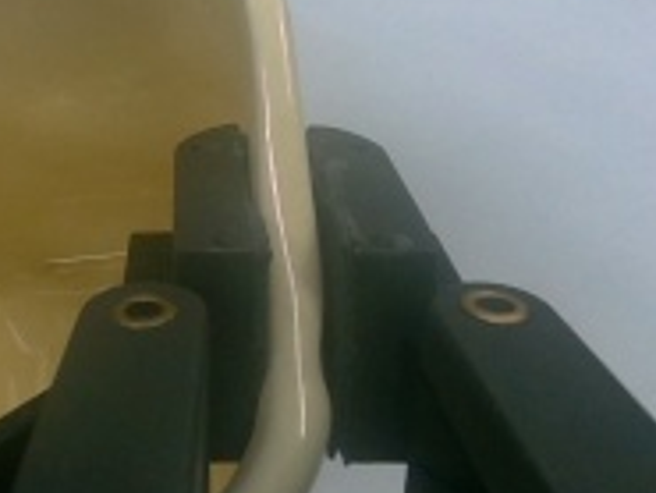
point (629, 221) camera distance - 230 mm
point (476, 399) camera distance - 68 mm
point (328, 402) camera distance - 85 mm
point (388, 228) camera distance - 85 mm
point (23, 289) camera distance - 192 mm
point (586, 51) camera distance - 254 mm
